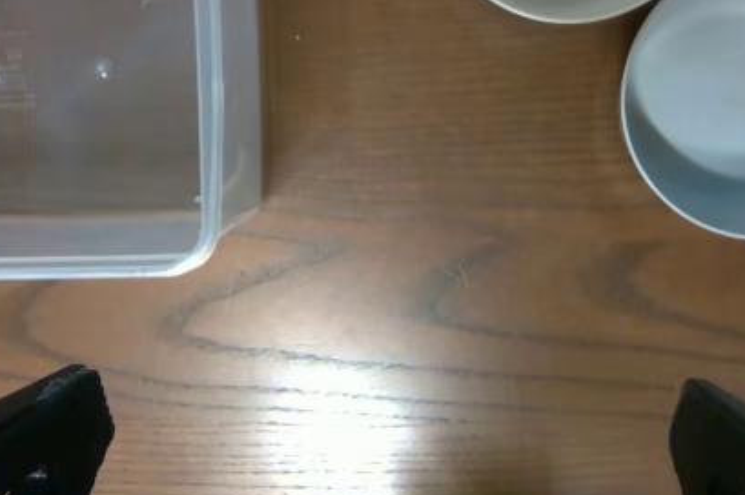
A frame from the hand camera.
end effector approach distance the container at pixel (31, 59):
24.7 centimetres
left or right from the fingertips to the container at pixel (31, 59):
left
